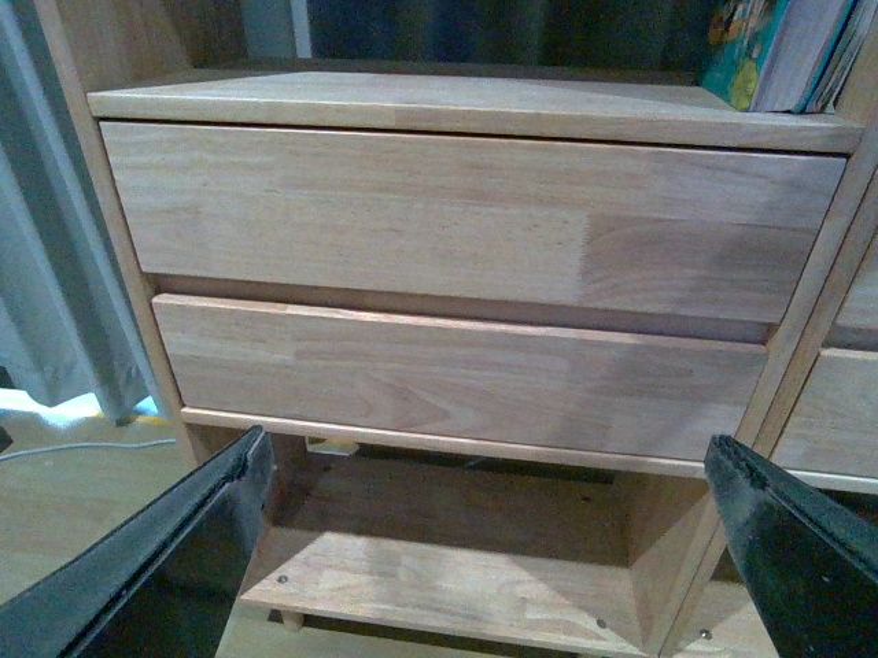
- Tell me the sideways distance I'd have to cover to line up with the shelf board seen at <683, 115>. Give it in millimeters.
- 161 mm to the right, more or less.
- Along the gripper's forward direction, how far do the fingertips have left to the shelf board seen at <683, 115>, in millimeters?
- It's 323 mm.
